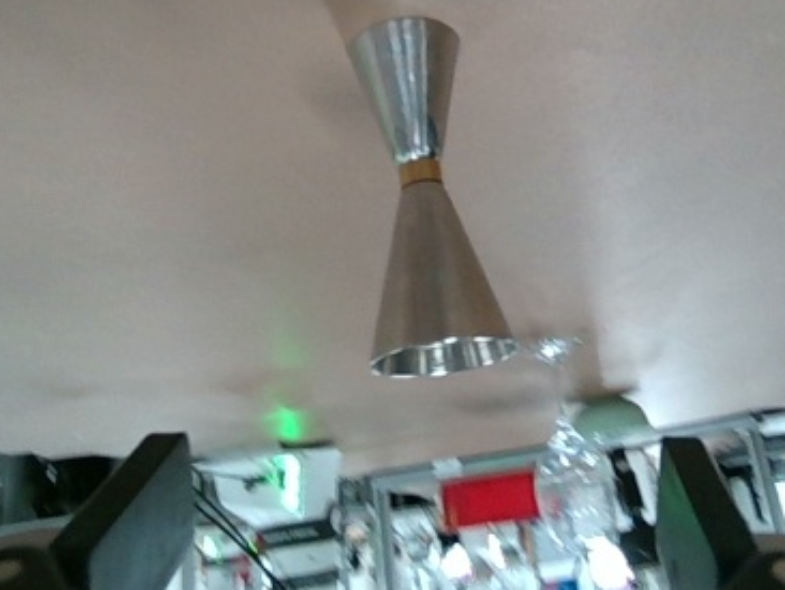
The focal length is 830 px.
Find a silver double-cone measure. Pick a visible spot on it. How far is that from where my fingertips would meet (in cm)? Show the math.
Where the fingertips would meet: pixel (424, 488), depth ≈ 16.4 cm
Silver double-cone measure: pixel (442, 325), depth ≈ 24.1 cm
Forward = object depth - fingertip depth = 24.1 - 16.4 = 7.7 cm
Right of the fingertips ≈ 0.1 cm
Down from the fingertips ≈ -1.9 cm
Straight-line distance = √(forward² + right² + down²) = √(7.7² + 0.1² + (-1.9)²) = 7.9 cm
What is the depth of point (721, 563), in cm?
11.4
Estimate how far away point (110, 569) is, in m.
0.120
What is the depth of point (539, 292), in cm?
65.8
